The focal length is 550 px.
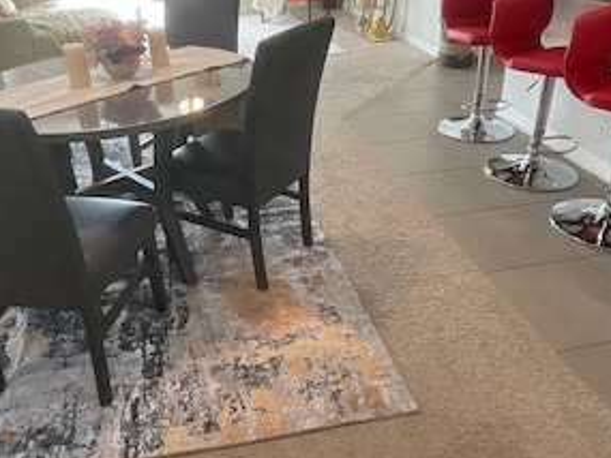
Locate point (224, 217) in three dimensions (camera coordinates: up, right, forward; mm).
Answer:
(57, -368, 2352)

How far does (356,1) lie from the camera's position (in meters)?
6.03

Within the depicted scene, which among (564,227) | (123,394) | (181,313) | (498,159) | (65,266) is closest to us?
(65,266)

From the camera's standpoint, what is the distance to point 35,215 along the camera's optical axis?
121cm

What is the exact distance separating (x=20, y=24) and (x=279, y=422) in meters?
3.47

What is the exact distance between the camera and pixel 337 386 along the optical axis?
1.63 meters

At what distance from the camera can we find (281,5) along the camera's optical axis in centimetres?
611

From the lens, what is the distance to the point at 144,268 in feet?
5.73

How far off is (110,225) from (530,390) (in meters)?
1.28

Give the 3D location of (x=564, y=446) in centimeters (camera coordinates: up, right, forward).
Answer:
(-54, 64, 148)

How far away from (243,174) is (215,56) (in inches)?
29.0

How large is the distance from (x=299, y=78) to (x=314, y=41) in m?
0.12

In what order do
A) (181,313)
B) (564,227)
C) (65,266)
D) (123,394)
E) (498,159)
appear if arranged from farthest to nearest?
1. (498,159)
2. (564,227)
3. (181,313)
4. (123,394)
5. (65,266)

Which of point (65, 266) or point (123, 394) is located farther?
point (123, 394)

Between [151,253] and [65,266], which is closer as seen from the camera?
[65,266]

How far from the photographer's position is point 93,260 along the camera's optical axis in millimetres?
1412

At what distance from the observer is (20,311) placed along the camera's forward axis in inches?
74.3

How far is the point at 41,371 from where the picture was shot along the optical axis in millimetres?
1660

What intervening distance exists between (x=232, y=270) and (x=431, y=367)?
819 millimetres

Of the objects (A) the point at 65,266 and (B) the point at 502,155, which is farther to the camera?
(B) the point at 502,155

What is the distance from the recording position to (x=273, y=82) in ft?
5.34

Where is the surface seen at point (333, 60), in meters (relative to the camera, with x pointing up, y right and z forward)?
(1.50, 0.22, 4.80)

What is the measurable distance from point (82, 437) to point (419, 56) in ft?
14.2
